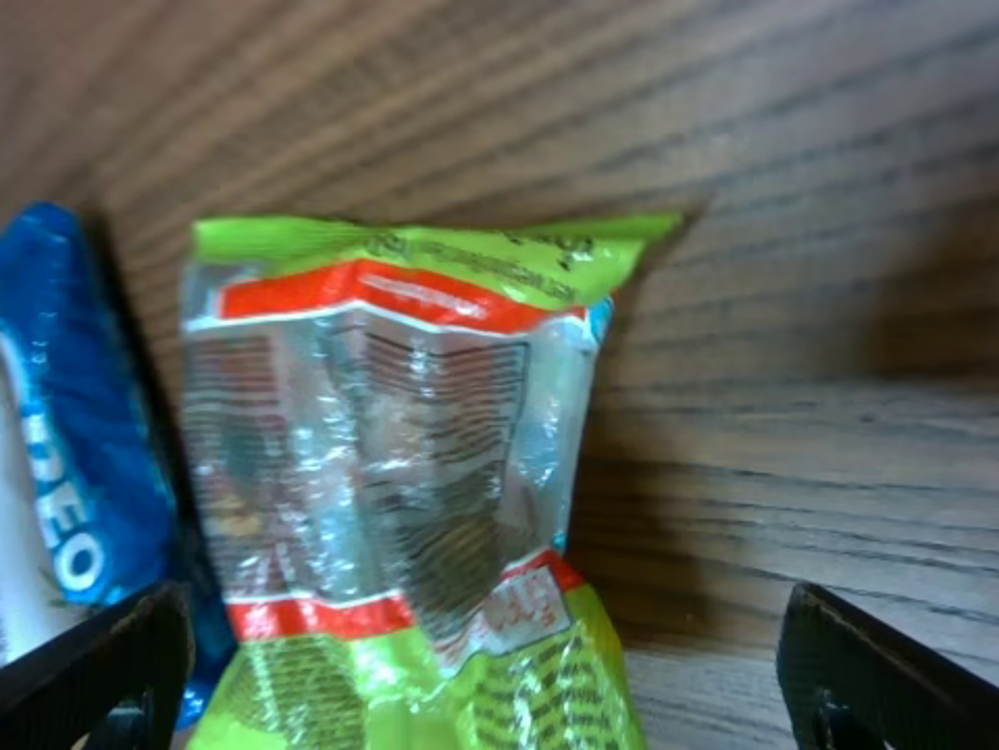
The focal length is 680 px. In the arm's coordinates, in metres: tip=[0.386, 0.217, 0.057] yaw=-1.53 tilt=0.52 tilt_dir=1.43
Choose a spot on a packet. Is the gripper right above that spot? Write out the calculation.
Packet: pixel (392, 342)
Going straight down, the gripper lands at: (626, 445)
Offset right in the image ~ -0.033 m
Offset up in the image ~ 0.028 m
Image right, in the arm's axes = (cos(yaw), sin(yaw)) = (cos(-1.53), sin(-1.53)) = (0.041, -0.999)
Image up, in the arm's axes = (-sin(yaw), cos(yaw)) = (0.999, 0.041)
Move = offset right * image right + offset up * image up = -0.033 * (0.041, -0.999) + 0.028 * (0.999, 0.041) = (0.027, 0.034) m
Target = tip + move = (0.386, 0.217) + (0.027, 0.034) = (0.413, 0.251) m
Distance to move = sqrt(0.027**2 + 0.034**2) = 0.043 m
Lined up (within 0.02 m)? 0.043 >= 0.02, so no
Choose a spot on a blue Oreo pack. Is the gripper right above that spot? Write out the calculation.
Blue Oreo pack: pixel (105, 503)
Going straight down, the gripper lands at: (626, 445)
Offset right in the image ~ -0.156 m
Offset up in the image ~ -0.046 m
Image right, in the arm's axes = (cos(yaw), sin(yaw)) = (cos(-1.53), sin(-1.53)) = (0.041, -0.999)
Image up, in the arm's axes = (-sin(yaw), cos(yaw)) = (0.999, 0.041)
Move = offset right * image right + offset up * image up = -0.156 * (0.041, -0.999) + (-0.046) * (0.999, 0.041) = (-0.052, 0.154) m
Target = tip + move = (0.386, 0.217) + (-0.052, 0.154) = (0.334, 0.371) m
Distance to move = sqrt((-0.052)**2 + 0.154**2) = 0.163 m
Lined up (within 0.02 m)? 0.163 >= 0.02, so no
